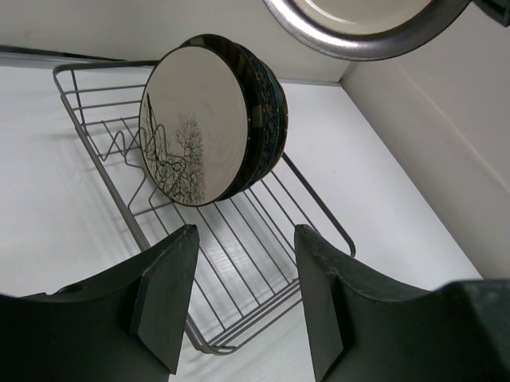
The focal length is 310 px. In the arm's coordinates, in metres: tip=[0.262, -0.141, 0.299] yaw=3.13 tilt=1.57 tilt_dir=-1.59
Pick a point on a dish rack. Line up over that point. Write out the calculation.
Dish rack: at (247, 282)
Spot straight below the gripper: (153, 354)
Error right in the image: about 0.112 m
Error up in the image: about 0.103 m
Image right, in the arm's axes = (cos(yaw), sin(yaw)) = (cos(3.13), sin(3.13)) = (-1.000, 0.012)
Image up, in the arm's axes = (-sin(yaw), cos(yaw)) = (-0.012, -1.000)
Move = error right * image right + error up * image up = 0.112 * (-1.000, 0.012) + 0.103 * (-0.012, -1.000) = (-0.113, -0.102) m
New position = tip + move = (0.262, -0.141) + (-0.113, -0.102) = (0.149, -0.243) m
Distance to move = sqrt((-0.113)^2 + (-0.102)^2) = 0.152 m
Lined up before moving (within 0.02 m)? 0.152 >= 0.02, so no
